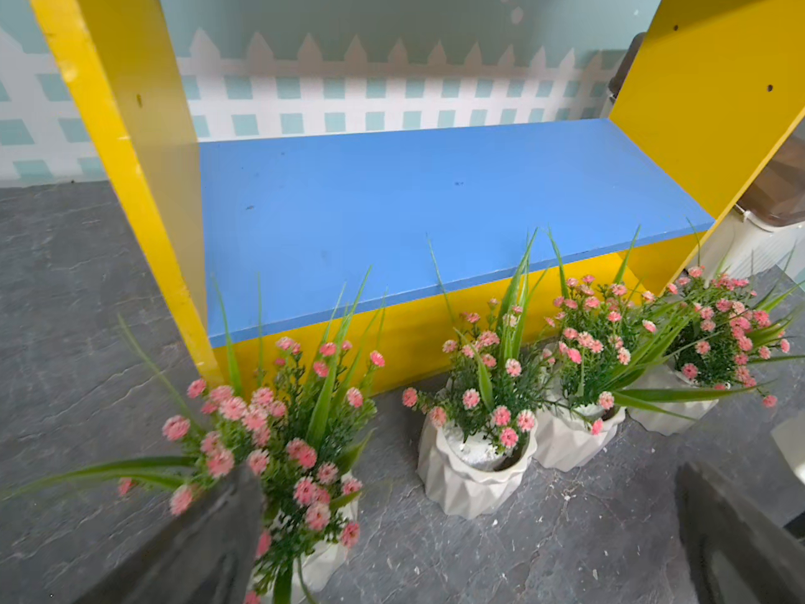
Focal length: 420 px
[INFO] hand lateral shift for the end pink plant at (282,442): left 10 centimetres
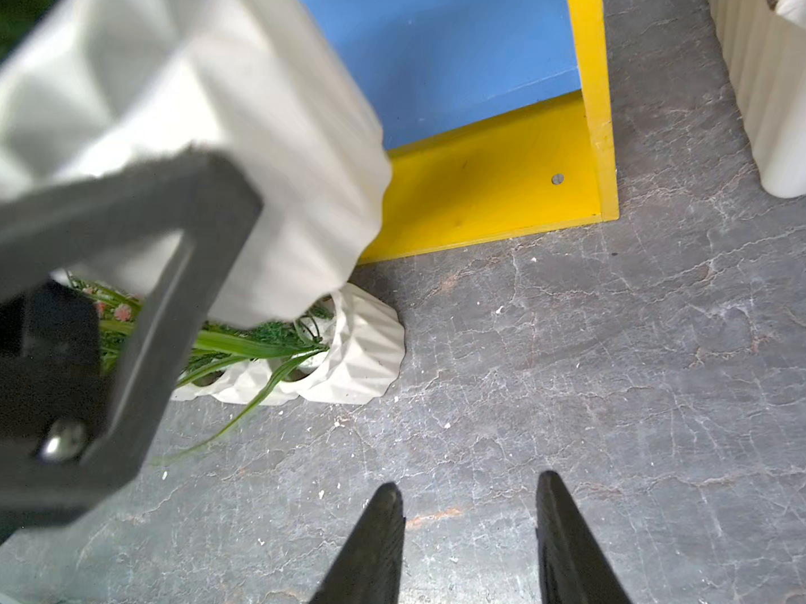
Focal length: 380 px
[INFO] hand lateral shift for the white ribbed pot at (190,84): left 5 centimetres
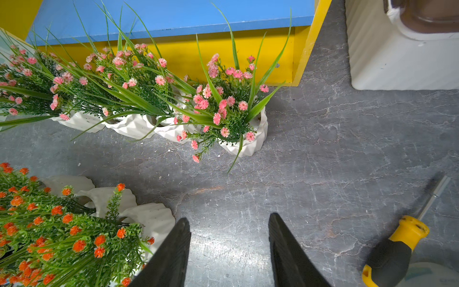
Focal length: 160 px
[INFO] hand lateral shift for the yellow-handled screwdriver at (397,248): right 23 centimetres
